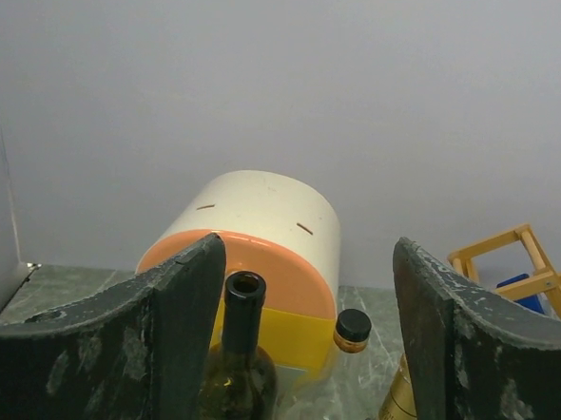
Suppose the picture is reflected across a vertical line. Would the brown wine bottle at column 241, row 385 then sit to the right or left of the black cap at column 352, row 326?
A. left
B. right
=> B. right
After mirroring the image left-to-right, would the brown wine bottle at column 241, row 385 sit to the left or right of the black cap at column 352, row 326?
A. left
B. right
=> B. right
